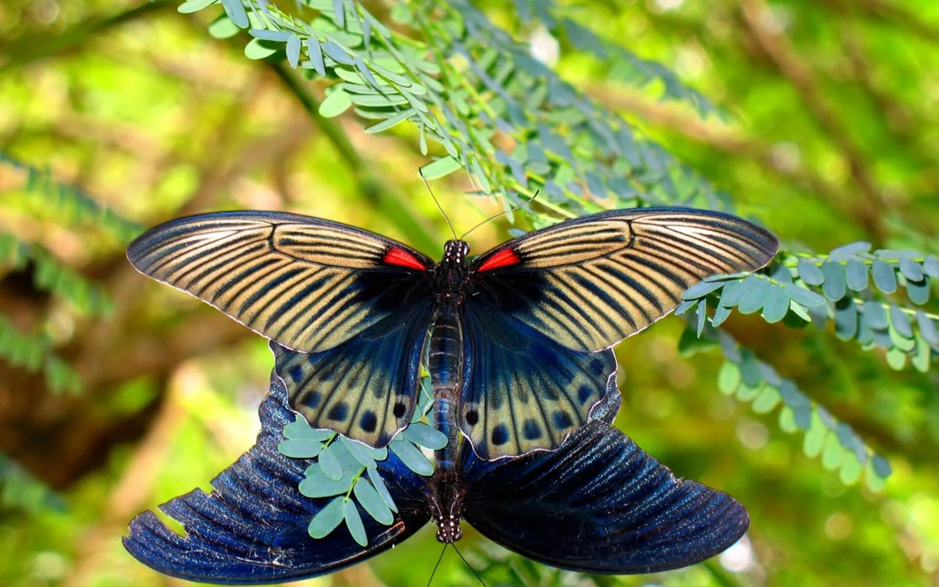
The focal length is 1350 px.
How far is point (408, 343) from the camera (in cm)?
30.2
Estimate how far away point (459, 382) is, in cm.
29.3
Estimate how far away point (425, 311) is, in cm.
31.1
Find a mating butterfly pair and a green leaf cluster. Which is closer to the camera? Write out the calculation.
Mating butterfly pair: at (470, 311), depth ≈ 31.1 cm
Green leaf cluster: at (356, 469), depth ≈ 26.5 cm
Compare the depths: 26.5 < 31.1
Answer: green leaf cluster
